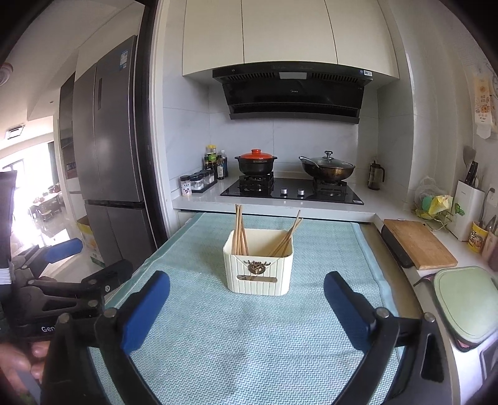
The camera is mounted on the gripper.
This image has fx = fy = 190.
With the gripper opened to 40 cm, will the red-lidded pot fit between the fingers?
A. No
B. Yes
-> B
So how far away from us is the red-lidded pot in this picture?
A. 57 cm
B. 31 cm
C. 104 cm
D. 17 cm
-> C
